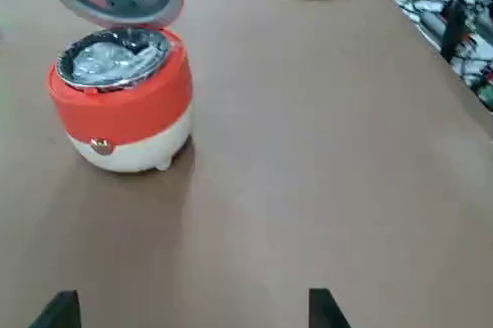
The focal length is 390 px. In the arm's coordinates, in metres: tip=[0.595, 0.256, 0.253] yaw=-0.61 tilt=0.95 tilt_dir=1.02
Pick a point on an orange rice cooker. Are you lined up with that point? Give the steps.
Orange rice cooker: at (124, 107)
Spot straight below the gripper: below the image
Gap right in the image ≈ -0.108 m
Gap up in the image ≈ 0.280 m
Image right, in the arm's axes = (cos(yaw), sin(yaw)) = (cos(-0.61), sin(-0.61)) = (0.820, -0.573)
Image up, in the arm's axes = (-sin(yaw), cos(yaw)) = (0.573, 0.820)
Move = gap right × image right + gap up × image up = -0.108 × (0.820, -0.573) + 0.280 × (0.573, 0.820) = (0.072, 0.291) m
Target = tip + move = (0.595, 0.256) + (0.072, 0.291) = (0.667, 0.547) m
Length of the move = √(0.072² + 0.291²) = 0.300 m
Lined up (within 0.02 m)? 0.300 ≥ 0.02, so no
